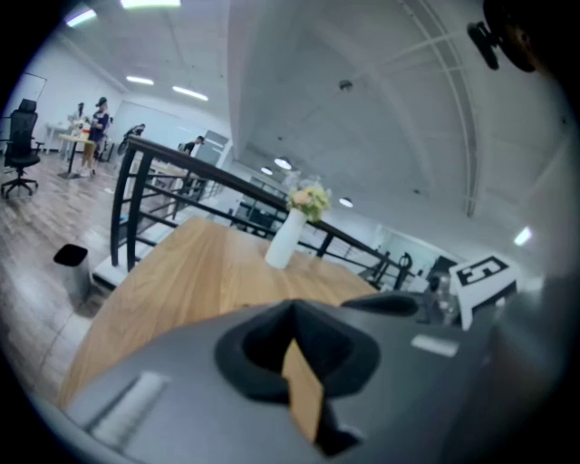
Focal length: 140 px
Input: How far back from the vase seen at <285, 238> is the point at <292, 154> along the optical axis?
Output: 426 centimeters
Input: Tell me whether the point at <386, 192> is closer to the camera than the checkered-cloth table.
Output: checkered-cloth table not found
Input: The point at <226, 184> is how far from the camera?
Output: 71 centimeters
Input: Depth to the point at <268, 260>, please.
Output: 52 centimeters
